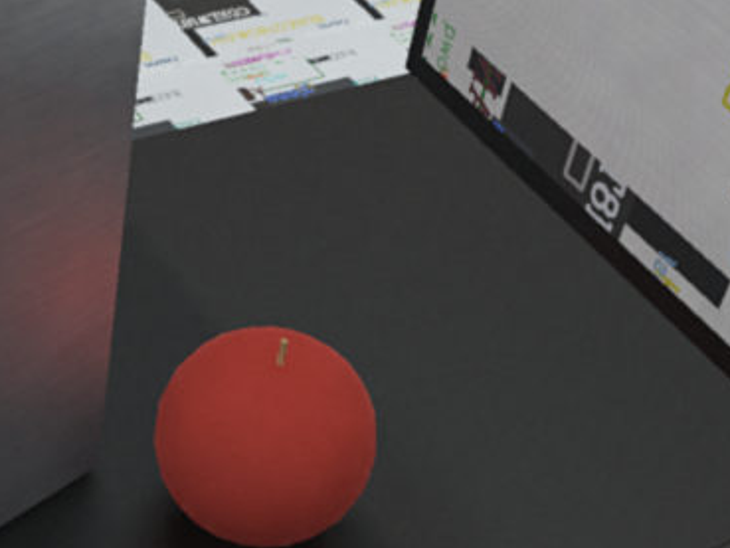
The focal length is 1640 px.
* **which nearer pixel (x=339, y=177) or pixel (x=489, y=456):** pixel (x=489, y=456)
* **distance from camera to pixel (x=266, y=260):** 0.71 metres
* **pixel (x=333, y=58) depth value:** 2.56 metres
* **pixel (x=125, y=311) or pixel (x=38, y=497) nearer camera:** pixel (x=38, y=497)
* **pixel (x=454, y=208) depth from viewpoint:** 0.76 metres
